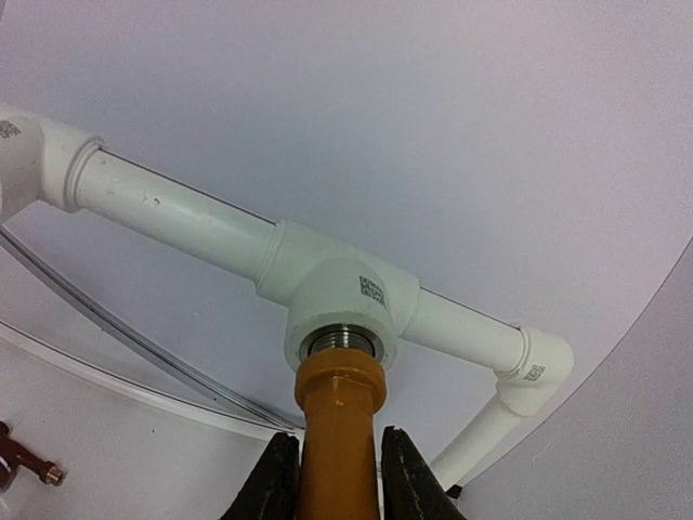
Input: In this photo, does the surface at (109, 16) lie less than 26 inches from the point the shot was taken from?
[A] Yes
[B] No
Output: [A] Yes
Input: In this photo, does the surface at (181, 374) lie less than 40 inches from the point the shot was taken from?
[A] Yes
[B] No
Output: [A] Yes
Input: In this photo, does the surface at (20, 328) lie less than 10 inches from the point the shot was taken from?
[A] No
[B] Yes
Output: [A] No
